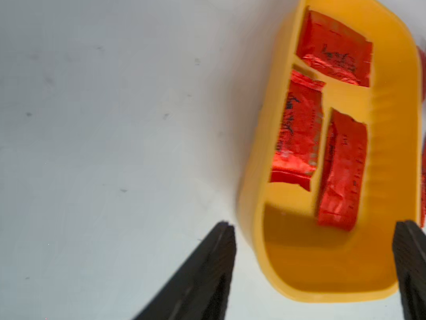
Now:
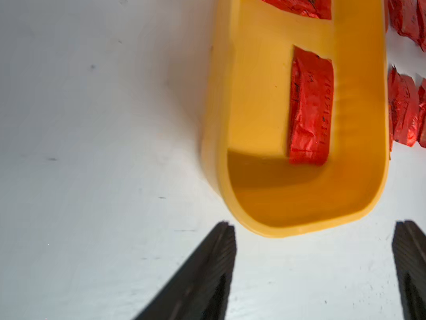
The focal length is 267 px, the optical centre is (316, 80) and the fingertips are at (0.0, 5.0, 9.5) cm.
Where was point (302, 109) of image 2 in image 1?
[334, 171]
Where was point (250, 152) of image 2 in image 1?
[282, 207]
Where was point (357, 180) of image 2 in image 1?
[383, 254]
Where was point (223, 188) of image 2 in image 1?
[255, 239]
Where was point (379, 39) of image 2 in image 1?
[414, 109]
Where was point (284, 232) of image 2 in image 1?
[306, 296]
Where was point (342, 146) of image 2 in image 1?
[370, 214]
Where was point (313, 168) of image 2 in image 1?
[340, 233]
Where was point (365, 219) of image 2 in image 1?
[389, 302]
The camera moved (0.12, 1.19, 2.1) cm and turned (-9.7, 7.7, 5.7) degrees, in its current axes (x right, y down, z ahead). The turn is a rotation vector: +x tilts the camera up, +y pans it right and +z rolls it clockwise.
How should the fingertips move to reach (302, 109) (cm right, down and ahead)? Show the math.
Same point in image 1: (334, 171)
Lens distortion: small, but non-square pixels can throw off triangulation
Depth by eye ≈ 25.1 cm
Right of the camera = (x - centre x) · depth / focal length = (302 - 316) · 25.1 / 267 = -1.3 cm
Down from the camera = (y - centre y) · depth / focal length = (109 - 80) · 25.1 / 267 = 2.7 cm
From the fingertips = (right, down, depth) - fingertips = (-1.3, 2.7, 25.1) - (0.0, 5.0, 9.5) = (-1.3, -2.3, 15.6) cm
If I closed now, would that point be between the fingertips? no
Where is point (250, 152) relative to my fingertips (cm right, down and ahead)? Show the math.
Same point in image 1: (282, 207)
Lens distortion: small, but non-square pixels can throw off triangulation
Depth by eye ≈ 22.5 cm
Right of the camera ≈ -5.6 cm
Down from the camera ≈ 5.7 cm
From the fingertips = (right, down, depth) - fingertips = (-5.6, 5.7, 22.5) - (0.0, 5.0, 9.5) = (-5.6, 0.7, 13.0) cm
If I closed now, would that point be between the fingertips? no
